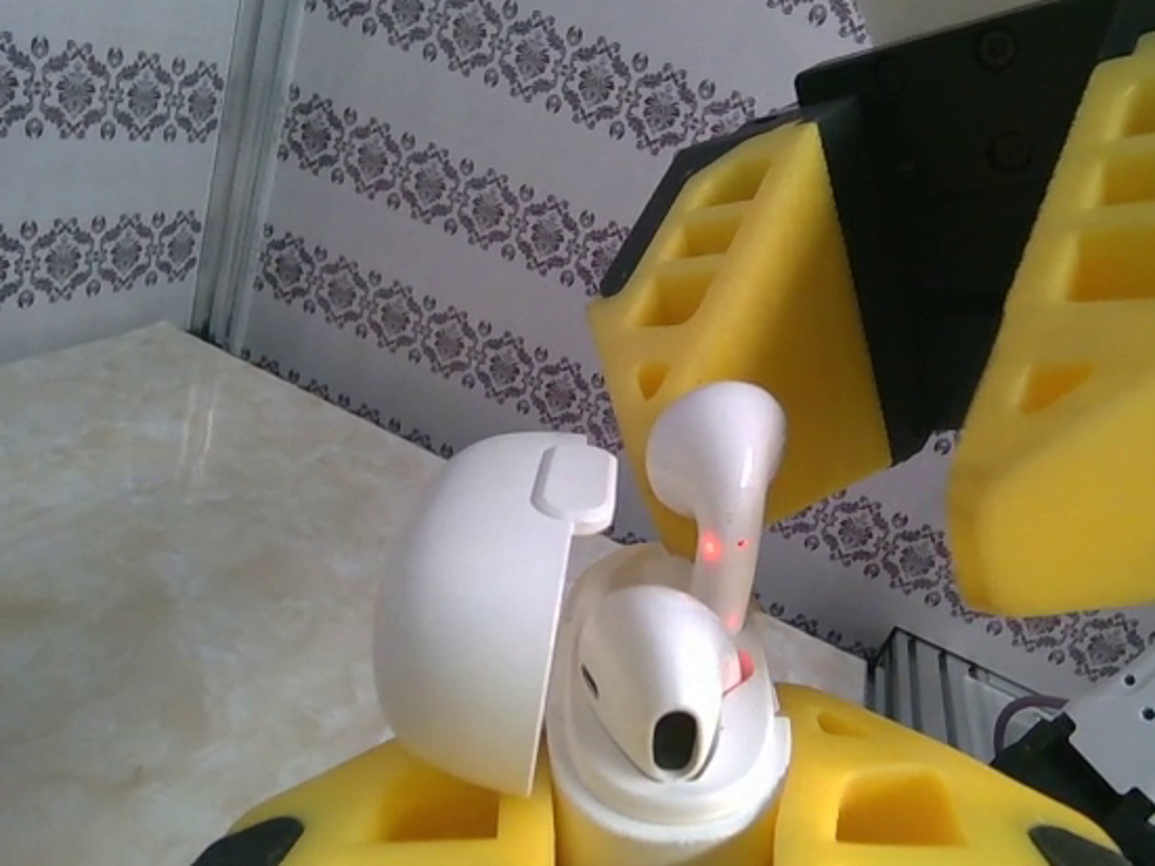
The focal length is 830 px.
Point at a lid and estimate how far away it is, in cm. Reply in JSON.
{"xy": [472, 583], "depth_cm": 6.2}
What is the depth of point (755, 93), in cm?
64.7
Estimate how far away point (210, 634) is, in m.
0.468
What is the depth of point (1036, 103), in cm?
11.9
